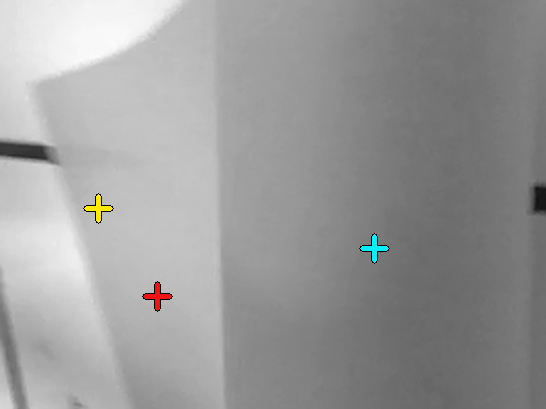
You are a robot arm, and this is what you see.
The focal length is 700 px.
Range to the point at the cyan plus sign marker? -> 51mm.
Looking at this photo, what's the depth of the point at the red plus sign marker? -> 150mm.
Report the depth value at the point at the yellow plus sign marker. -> 155mm.
